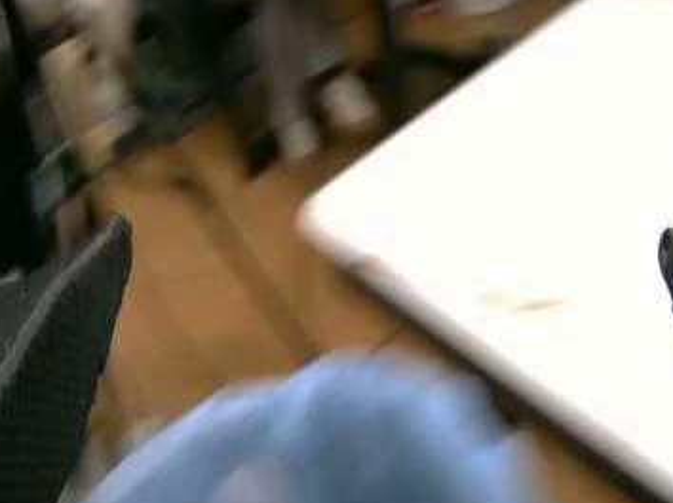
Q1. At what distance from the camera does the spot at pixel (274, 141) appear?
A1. Estimated at 228.1 centimeters.

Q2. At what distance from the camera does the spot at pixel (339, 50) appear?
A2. Estimated at 202.2 centimeters.

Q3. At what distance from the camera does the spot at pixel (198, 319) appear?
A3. Estimated at 175.7 centimeters.

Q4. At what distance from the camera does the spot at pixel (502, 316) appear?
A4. Estimated at 33.9 centimeters.

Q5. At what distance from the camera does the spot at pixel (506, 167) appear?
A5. Estimated at 43.5 centimeters.

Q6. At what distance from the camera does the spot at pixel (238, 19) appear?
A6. Estimated at 217.6 centimeters.

